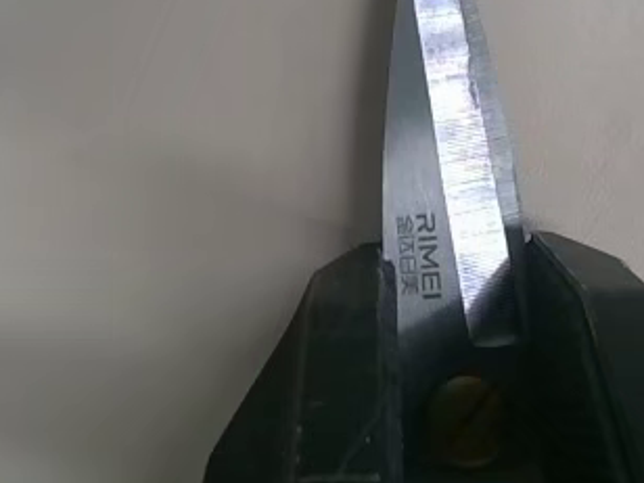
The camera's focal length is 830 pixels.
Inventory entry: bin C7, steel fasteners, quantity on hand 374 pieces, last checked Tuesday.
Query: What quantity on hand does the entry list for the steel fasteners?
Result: 374 pieces
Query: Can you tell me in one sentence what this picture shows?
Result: A close-up of metal scissor blades marked RIMEI between dark, angular jaws, against a plain pale surface.
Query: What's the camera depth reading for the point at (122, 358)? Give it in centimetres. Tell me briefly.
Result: Somewhere near 10.0 centimeters.
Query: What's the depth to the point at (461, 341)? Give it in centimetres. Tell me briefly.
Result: Estimated at 9.2 centimeters.
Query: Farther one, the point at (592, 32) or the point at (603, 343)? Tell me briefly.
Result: The point at (592, 32) is further.
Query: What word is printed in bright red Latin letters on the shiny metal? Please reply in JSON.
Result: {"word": "RIMEI", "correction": "The letters are dark grey, not bright red."}
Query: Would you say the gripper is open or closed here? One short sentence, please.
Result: It looks closed on the object between its black jaws.
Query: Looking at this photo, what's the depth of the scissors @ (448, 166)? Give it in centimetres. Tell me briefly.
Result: Estimated at 9.7 centimeters.
